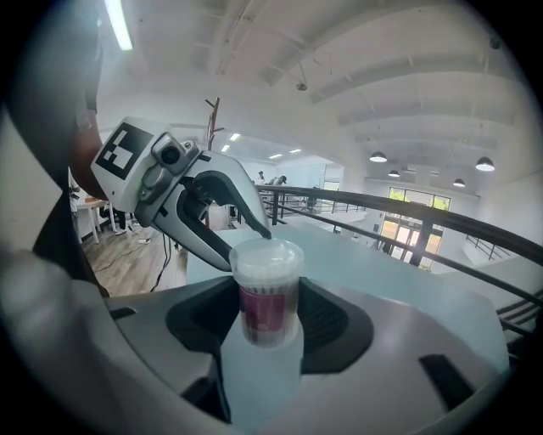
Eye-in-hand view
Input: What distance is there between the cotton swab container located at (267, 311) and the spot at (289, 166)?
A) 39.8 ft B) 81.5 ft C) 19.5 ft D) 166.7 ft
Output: C)
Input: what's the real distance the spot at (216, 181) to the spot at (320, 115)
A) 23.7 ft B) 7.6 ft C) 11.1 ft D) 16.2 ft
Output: D)
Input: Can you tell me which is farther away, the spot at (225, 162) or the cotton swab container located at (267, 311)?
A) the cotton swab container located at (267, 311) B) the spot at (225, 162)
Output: B)
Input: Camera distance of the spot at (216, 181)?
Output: 0.4 ft
